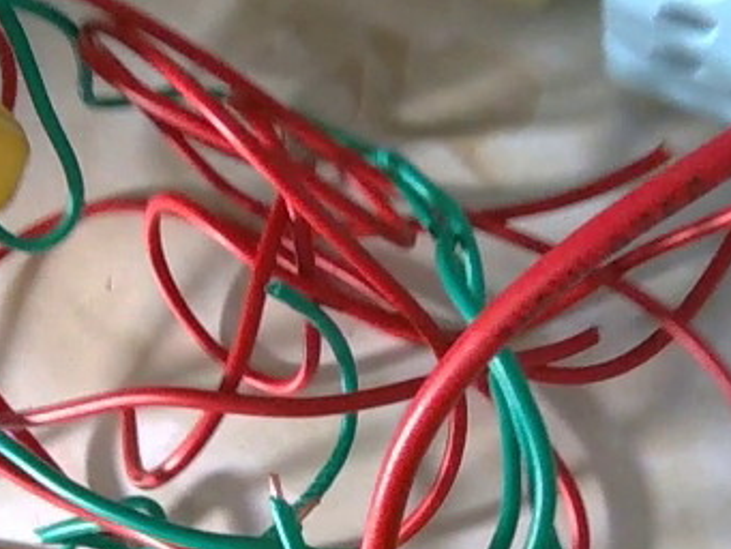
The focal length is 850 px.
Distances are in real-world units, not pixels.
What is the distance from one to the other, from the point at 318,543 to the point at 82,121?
4.37 inches

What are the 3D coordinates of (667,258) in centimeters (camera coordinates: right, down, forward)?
(5.7, -0.3, 16.0)

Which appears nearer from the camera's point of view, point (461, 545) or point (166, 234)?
point (461, 545)

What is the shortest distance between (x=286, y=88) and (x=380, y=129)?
0.024 meters

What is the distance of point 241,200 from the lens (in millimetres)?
183

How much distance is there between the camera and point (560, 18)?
175 millimetres

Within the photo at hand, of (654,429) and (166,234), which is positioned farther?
(166,234)

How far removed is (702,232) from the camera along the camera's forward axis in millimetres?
153

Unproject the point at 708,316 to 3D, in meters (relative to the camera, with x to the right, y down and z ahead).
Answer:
(0.063, 0.008, 0.156)

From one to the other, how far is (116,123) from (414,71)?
0.231 feet

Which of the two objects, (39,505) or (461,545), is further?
(39,505)

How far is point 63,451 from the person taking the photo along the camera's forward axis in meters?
0.182

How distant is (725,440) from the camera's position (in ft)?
0.494

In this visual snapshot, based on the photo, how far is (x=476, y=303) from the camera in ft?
0.482

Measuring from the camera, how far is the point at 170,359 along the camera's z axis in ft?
0.592

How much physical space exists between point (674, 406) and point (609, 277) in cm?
2.6

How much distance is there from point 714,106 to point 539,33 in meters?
0.041

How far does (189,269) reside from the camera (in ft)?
0.603

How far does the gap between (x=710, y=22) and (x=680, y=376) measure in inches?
2.56

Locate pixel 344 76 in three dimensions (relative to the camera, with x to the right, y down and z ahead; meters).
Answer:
(-0.005, -0.043, 0.184)

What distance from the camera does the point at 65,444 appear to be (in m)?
0.182
